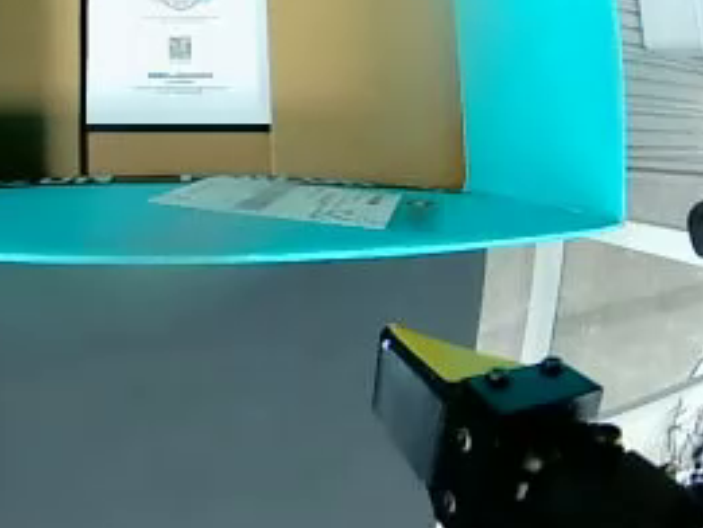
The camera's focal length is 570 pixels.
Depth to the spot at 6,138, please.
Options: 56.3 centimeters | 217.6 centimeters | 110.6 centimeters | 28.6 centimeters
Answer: 28.6 centimeters
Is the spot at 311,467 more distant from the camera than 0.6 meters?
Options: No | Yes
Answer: No
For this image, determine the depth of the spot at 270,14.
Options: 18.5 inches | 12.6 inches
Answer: 12.6 inches
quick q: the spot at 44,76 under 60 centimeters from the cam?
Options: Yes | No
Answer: Yes
